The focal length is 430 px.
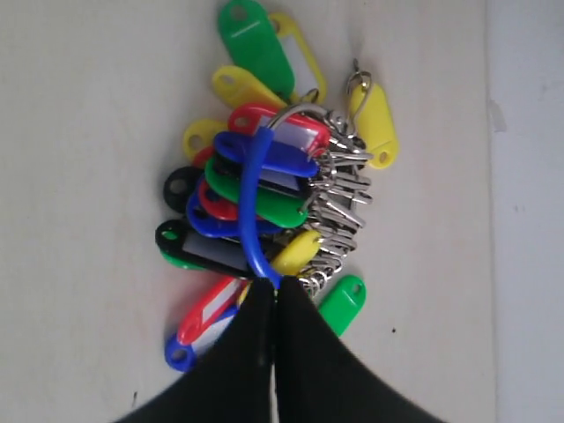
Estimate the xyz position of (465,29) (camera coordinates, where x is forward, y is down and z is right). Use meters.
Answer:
(0.266, -0.100, 0.112)

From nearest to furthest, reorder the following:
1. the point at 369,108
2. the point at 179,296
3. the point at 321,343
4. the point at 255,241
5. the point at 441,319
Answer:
the point at 321,343, the point at 255,241, the point at 179,296, the point at 369,108, the point at 441,319

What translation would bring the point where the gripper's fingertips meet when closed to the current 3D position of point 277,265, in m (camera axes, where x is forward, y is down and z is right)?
(0.065, -0.001, -0.001)

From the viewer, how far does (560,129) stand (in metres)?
0.243

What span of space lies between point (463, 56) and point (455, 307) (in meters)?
0.155

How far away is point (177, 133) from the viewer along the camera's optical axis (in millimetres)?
187

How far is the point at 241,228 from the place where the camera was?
6.56 inches

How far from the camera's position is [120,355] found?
0.591ft

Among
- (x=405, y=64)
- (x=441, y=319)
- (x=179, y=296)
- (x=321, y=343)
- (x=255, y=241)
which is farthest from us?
(x=441, y=319)

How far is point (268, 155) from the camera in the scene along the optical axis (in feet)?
0.584

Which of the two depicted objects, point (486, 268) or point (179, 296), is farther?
point (486, 268)

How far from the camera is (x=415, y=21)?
0.810 ft

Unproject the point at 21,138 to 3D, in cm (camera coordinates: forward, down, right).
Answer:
(16.0, -2.0, -9.5)

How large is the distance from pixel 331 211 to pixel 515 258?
14.7 centimetres

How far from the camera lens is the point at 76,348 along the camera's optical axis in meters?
0.172

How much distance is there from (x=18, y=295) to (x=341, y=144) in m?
0.148

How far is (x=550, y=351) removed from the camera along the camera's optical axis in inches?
10.45

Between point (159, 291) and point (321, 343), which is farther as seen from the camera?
point (159, 291)

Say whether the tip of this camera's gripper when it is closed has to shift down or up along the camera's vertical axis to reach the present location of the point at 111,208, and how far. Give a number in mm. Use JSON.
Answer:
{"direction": "up", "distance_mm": 26}

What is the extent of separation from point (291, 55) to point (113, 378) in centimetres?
16.2

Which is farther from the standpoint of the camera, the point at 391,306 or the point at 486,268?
the point at 486,268

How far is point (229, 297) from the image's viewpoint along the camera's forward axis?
190mm

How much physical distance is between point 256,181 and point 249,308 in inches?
3.06

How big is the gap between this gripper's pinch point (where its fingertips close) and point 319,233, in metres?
0.080

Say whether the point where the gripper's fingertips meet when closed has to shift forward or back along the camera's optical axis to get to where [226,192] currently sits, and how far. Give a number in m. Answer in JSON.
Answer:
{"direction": "forward", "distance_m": 0.054}

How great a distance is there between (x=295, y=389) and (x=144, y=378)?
0.139m

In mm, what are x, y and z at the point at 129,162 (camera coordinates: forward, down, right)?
(178, -13, -62)
